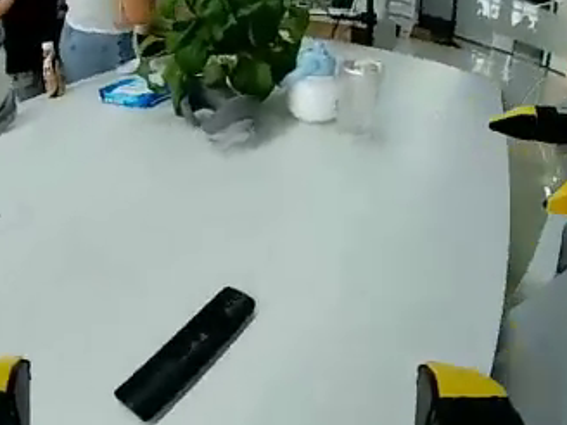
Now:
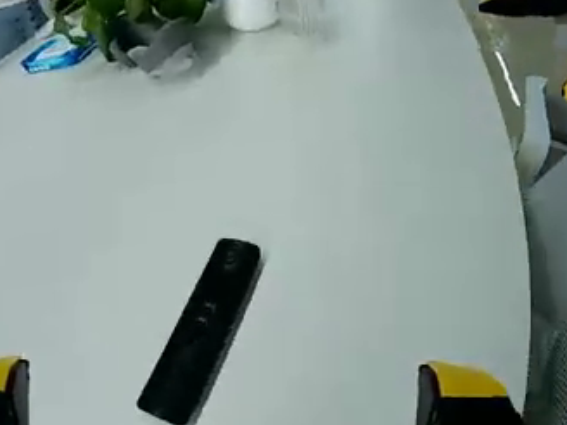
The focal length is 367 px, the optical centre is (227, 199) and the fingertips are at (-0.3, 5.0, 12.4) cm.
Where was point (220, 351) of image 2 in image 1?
[199, 370]
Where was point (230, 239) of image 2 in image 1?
[234, 289]
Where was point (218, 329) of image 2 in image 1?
[203, 354]
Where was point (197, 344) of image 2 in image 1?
[183, 361]
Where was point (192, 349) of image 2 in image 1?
[178, 363]
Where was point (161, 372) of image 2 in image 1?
[145, 373]
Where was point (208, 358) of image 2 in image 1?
[187, 373]
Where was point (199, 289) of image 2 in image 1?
[197, 320]
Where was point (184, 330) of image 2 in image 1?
[174, 347]
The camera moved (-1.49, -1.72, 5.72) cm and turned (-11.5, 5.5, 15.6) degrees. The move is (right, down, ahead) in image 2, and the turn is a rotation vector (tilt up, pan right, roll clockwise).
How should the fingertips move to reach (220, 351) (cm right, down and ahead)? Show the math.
Same point in image 1: (199, 370)
Lens distortion: too large to triangulate
Estimated depth ≈ 24.0 cm
Right of the camera ≈ -0.4 cm
Down from the camera ≈ 10.6 cm
Offset = (right, down, depth) − fingertips = (-0.4, 10.6, 24.0) − (-0.3, 5.0, 12.4) = (-0.1, 5.6, 11.6) cm
Would the fingertips close on that exact spot? no
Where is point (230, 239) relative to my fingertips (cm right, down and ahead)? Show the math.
Same point in image 1: (234, 289)
Lens distortion: too large to triangulate
Estimated depth ≈ 29.7 cm
Right of the camera = (x − centre x) × depth / focal length = (230 − 227) × 29.7 / 367 = 0.2 cm
Down from the camera = (y − centre y) × depth / focal length = (239 − 199) × 29.7 / 367 = 3.2 cm
Offset = (right, down, depth) − fingertips = (0.2, 3.2, 29.7) − (-0.3, 5.0, 12.4) = (0.5, -1.8, 17.3) cm
Would the fingertips close on that exact spot? no
